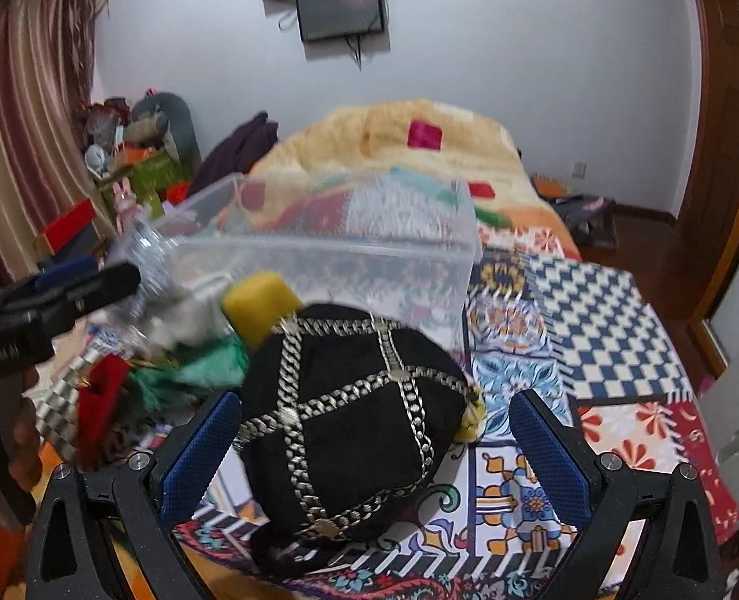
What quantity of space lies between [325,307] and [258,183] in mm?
232

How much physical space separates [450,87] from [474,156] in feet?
2.95

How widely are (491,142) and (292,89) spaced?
116.0cm

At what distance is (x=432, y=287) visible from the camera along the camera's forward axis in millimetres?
180

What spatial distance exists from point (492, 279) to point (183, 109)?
6.243 feet

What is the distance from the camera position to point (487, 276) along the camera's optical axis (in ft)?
0.90

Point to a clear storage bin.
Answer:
(331, 256)

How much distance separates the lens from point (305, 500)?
100 millimetres

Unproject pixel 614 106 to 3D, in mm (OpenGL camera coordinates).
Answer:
(1316, 1056, -1108)

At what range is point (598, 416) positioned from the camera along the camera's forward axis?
154mm

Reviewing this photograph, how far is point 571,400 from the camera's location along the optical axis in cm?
16.6

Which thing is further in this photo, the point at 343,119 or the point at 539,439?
the point at 343,119

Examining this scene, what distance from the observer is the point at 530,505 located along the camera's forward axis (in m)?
0.12

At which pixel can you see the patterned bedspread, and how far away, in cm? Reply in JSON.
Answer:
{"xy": [591, 334], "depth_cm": 21.0}

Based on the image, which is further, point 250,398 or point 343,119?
point 343,119

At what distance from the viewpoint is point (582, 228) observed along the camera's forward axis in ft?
4.01

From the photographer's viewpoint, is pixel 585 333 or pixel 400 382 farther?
pixel 585 333

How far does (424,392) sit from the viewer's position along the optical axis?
0.398 feet

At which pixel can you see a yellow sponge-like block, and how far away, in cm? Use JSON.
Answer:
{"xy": [261, 306], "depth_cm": 15.9}

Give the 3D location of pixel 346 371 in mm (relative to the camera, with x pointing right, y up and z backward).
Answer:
(-10, -31, -136)
